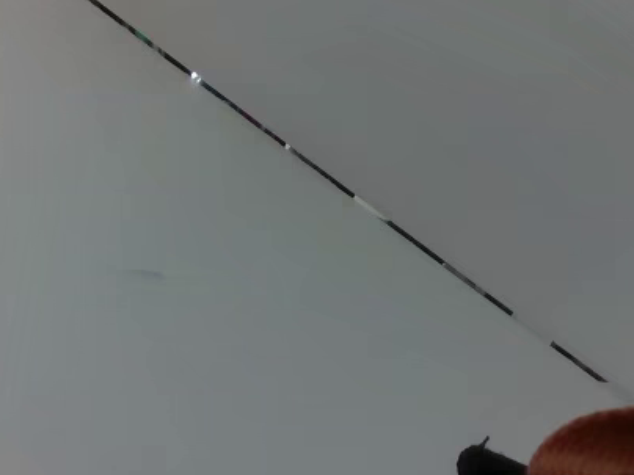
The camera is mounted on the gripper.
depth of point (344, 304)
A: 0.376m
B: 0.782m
B
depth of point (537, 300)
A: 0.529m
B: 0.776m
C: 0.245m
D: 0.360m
B
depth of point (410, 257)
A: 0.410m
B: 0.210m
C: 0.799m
C
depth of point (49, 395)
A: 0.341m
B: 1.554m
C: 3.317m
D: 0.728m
D
